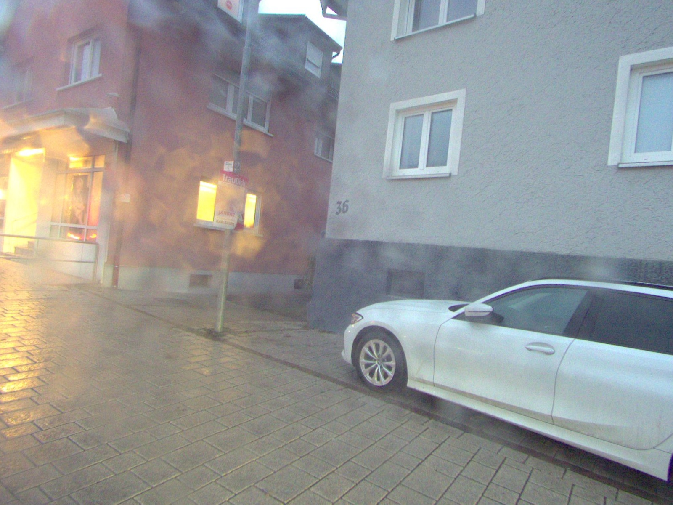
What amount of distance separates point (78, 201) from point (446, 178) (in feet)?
30.6

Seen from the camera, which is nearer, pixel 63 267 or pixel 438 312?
pixel 438 312

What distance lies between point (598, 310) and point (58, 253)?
12.2 meters

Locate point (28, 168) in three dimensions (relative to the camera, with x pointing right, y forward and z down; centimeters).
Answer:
(-945, 1302, -246)

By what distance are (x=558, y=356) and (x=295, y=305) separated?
1010 centimetres

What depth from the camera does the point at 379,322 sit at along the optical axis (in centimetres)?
438

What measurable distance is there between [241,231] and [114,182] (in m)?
4.89

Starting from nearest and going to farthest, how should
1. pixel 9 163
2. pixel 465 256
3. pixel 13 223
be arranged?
1. pixel 465 256
2. pixel 13 223
3. pixel 9 163

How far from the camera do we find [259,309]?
36.6 feet

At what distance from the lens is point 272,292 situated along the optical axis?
14.1m

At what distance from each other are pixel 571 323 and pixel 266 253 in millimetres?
11395

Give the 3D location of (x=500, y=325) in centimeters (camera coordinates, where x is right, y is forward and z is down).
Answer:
(144, 360, 61)

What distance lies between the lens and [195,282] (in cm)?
1183

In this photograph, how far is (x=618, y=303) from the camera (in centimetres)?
312

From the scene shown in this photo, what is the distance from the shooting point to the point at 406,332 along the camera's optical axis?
13.6ft

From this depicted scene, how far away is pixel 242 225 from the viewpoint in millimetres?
6738

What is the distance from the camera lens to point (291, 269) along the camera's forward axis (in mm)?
14868

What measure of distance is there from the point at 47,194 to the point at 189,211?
149 inches

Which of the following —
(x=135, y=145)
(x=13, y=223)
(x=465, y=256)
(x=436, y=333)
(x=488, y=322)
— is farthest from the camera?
(x=13, y=223)

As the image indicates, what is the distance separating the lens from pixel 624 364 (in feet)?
9.69

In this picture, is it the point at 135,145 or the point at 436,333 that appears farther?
the point at 135,145

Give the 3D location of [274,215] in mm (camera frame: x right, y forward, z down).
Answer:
(-2093, 13983, -1195)

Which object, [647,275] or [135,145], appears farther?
[135,145]
